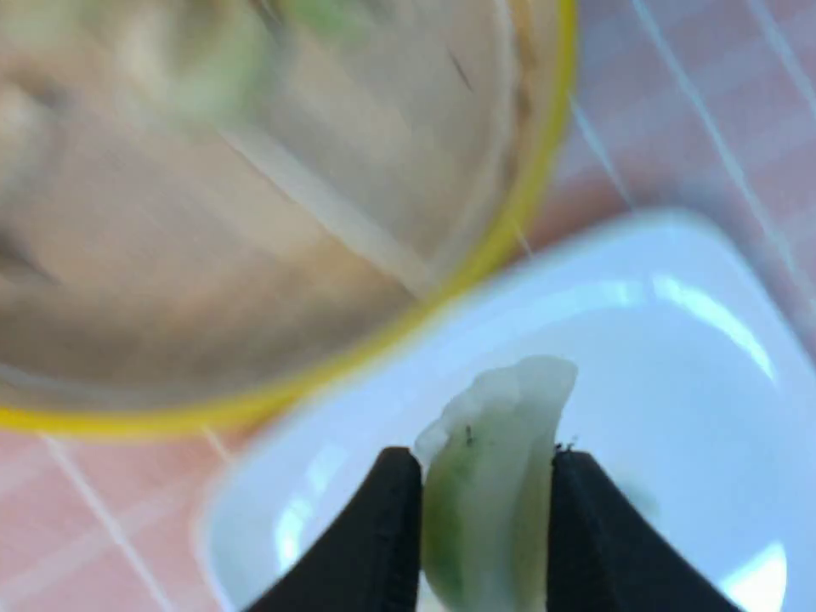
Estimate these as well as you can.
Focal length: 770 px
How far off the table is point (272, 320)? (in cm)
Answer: It's 2.7 cm up.
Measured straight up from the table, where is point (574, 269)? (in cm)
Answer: It's 2.0 cm up.
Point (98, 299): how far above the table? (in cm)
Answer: It's 2.9 cm up.
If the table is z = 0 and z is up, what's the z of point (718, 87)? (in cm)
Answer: It's 0.0 cm up.
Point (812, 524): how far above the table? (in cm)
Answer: It's 0.0 cm up.
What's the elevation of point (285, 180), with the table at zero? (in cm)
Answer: It's 2.9 cm up.
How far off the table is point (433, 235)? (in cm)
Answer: Its height is 3.1 cm.
